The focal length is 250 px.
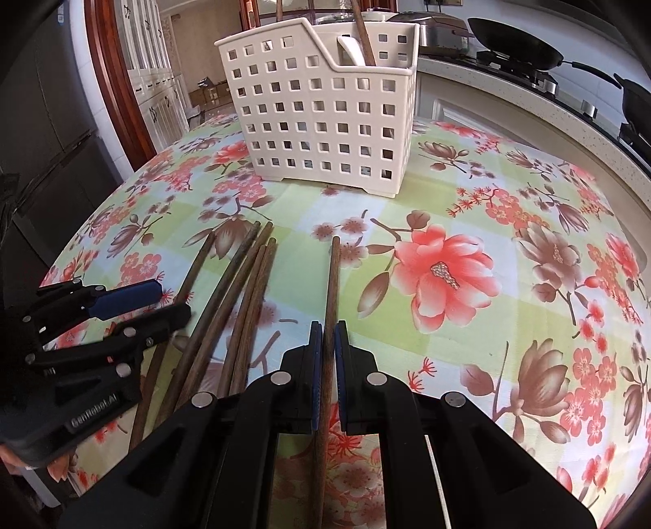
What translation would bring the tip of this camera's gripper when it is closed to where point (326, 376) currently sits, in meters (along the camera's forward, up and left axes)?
(-0.010, -0.018, 0.002)

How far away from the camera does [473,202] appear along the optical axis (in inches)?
7.60

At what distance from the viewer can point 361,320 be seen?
0.137 m

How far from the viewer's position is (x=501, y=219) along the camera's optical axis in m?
0.178

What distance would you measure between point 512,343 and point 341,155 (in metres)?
0.180

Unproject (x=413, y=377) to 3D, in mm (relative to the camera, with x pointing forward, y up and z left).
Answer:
(114, -55, -44)

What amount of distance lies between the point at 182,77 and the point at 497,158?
547.8cm

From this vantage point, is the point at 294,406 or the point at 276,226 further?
the point at 276,226

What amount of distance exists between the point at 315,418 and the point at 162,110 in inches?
98.23

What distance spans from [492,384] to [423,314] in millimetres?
58

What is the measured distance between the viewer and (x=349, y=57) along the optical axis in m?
0.156

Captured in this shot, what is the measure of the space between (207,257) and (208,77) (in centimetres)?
597.4

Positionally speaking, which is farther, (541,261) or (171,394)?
(541,261)

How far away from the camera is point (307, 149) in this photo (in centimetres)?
19.2

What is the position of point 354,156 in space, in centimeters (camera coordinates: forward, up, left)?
(18.0, 8.7, -2.1)

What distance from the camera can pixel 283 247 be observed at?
177 millimetres

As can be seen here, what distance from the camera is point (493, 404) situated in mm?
96

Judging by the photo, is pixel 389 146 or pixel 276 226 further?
pixel 276 226

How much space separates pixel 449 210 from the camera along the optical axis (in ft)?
0.618

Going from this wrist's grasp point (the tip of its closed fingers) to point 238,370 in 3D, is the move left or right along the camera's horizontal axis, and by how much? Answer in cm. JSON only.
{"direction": "left", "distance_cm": 4.9}

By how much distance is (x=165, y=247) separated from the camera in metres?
0.193

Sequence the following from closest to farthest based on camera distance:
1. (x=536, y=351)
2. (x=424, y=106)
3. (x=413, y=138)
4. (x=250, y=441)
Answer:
(x=250, y=441), (x=536, y=351), (x=413, y=138), (x=424, y=106)

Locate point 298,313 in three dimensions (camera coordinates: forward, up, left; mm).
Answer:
(144, -26, 17)

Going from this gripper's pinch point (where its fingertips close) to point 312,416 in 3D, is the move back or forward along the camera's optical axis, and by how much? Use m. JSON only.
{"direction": "back", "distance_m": 0.063}

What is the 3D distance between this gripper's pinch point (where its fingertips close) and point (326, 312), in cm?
1.7

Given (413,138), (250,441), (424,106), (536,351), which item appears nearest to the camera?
(250,441)

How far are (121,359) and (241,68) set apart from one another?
0.208m
